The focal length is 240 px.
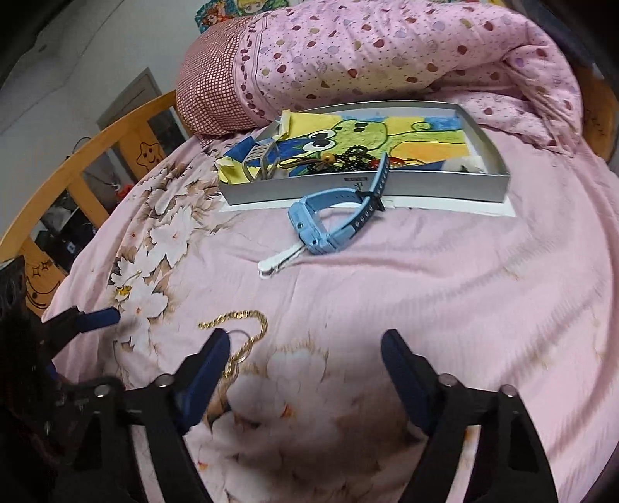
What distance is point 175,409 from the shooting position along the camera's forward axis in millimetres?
62

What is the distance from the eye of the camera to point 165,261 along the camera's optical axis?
264mm

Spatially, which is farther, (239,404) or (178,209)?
(178,209)

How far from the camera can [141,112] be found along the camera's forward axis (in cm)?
43.4

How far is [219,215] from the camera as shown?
297 mm

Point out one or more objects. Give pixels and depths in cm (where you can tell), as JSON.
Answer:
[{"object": "blue watch", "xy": [332, 217], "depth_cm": 23.0}, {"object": "wooden rail", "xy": [76, 154]}, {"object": "metal clip", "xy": [262, 162], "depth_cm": 25.9}, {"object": "small white clip", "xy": [277, 260], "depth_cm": 20.8}, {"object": "shallow grey tray", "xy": [365, 185]}]

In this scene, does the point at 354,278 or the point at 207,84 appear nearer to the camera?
the point at 354,278

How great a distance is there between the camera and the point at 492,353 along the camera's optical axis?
107 mm

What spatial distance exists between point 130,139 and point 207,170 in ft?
0.995

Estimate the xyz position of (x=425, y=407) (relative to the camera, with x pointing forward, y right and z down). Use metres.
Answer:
(0.062, 0.040, 0.046)

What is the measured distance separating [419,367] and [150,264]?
323mm

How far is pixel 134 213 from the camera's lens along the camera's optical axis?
36.8 centimetres

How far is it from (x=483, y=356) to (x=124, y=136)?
77.1 cm

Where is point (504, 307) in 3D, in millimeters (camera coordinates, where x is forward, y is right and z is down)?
(118, 135, 26)

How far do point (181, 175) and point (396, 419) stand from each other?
56.8 centimetres

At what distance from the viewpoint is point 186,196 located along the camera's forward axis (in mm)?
373

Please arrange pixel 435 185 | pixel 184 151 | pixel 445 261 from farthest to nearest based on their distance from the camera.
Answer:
pixel 184 151 > pixel 435 185 > pixel 445 261

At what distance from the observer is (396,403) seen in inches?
4.49
